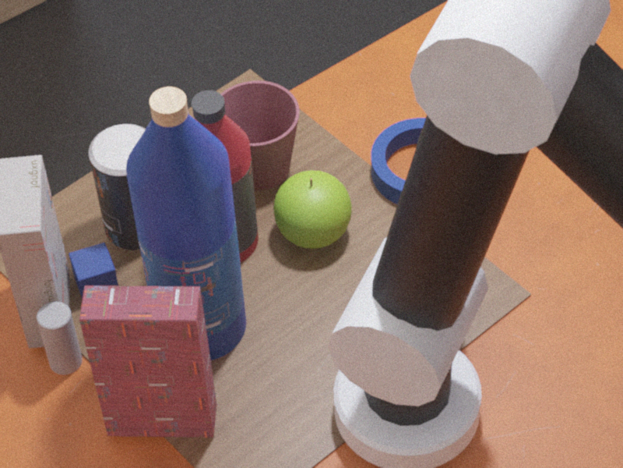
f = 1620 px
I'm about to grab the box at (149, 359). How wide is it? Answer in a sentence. The estimated width of the box at (149, 359) is 0.11 metres.
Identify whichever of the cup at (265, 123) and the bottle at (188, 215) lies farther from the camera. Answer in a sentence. From the camera's viewpoint, the farther of the cup at (265, 123) and the bottle at (188, 215) is the cup.
